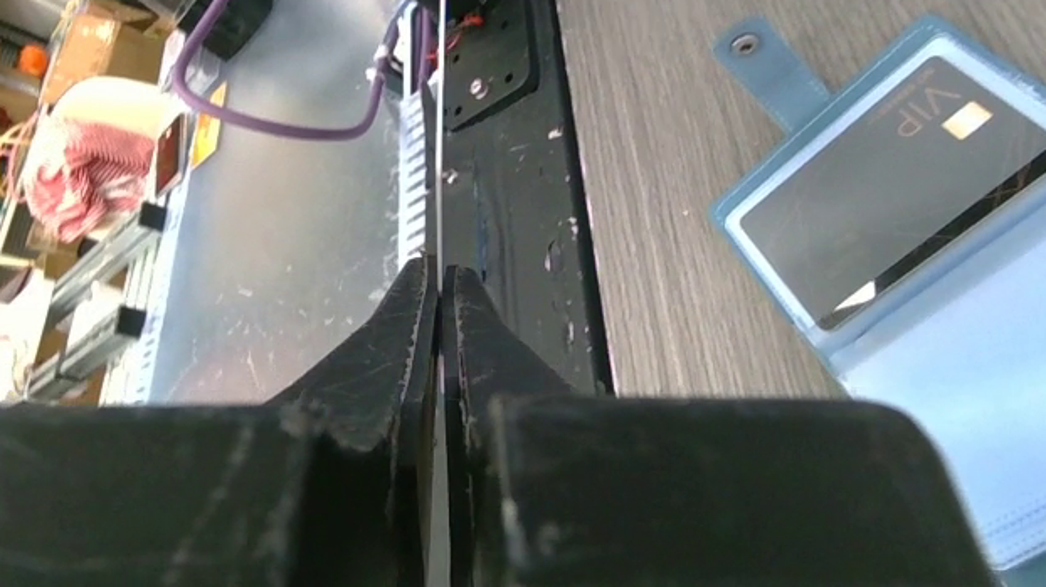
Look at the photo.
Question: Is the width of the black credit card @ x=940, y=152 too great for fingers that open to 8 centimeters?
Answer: Nope.

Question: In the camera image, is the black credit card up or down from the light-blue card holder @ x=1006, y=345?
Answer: Up.

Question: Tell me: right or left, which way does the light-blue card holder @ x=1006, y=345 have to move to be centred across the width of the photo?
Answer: Left.

